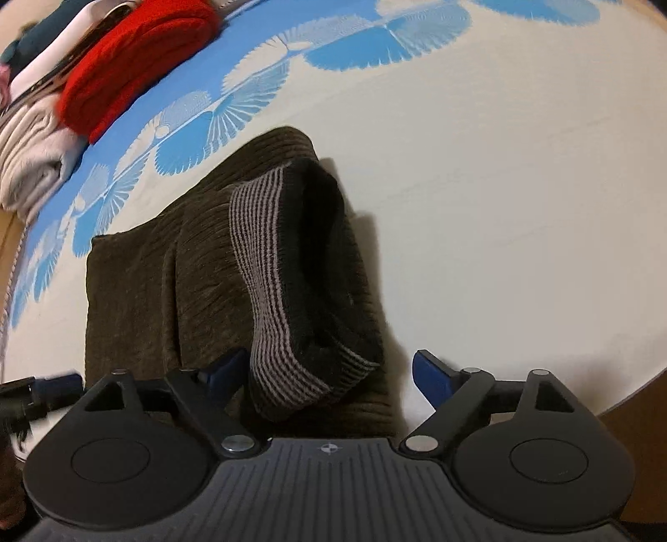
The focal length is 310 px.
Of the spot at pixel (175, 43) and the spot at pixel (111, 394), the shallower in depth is the spot at pixel (111, 394).
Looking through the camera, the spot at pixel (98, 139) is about 76.7 cm away.
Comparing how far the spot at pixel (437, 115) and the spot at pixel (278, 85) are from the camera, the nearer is the spot at pixel (437, 115).
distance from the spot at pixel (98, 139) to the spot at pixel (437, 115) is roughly 108.1 cm
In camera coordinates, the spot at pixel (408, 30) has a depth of 33.5 cm.
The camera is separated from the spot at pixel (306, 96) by 34.7 cm.
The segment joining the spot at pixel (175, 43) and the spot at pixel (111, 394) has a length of 98.1 cm.
